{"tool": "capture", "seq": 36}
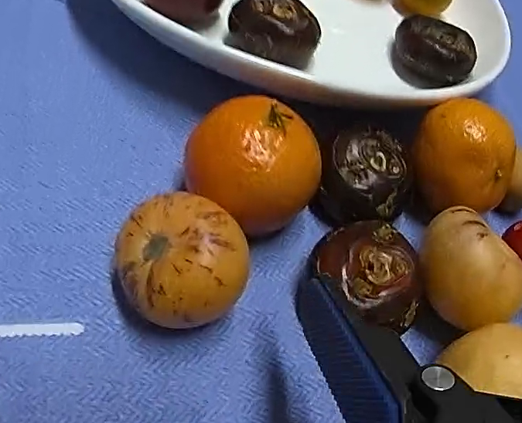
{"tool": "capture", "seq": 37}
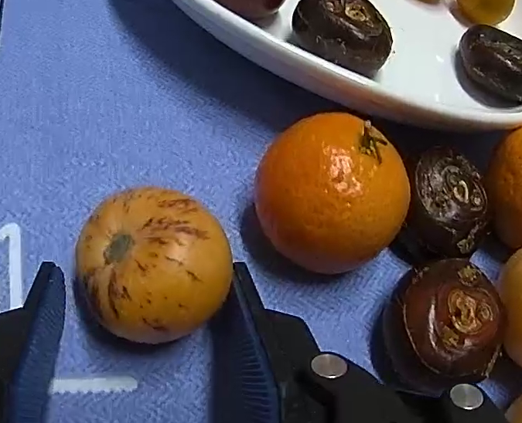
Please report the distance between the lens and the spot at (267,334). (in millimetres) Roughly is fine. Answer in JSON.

{"answer_mm": 96}

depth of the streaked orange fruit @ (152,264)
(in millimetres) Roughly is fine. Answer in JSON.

{"answer_mm": 102}

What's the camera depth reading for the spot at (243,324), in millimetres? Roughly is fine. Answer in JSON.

{"answer_mm": 105}

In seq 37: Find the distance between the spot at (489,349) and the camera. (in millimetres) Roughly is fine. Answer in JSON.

{"answer_mm": 125}

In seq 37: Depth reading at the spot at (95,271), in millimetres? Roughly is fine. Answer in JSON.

{"answer_mm": 105}

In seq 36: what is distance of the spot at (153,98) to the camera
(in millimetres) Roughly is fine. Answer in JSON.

{"answer_mm": 190}

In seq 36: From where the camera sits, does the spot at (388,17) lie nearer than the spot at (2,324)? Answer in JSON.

{"answer": false}

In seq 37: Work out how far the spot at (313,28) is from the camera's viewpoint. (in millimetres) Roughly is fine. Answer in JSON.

{"answer_mm": 169}

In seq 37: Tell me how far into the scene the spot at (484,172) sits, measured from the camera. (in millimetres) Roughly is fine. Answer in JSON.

{"answer_mm": 166}

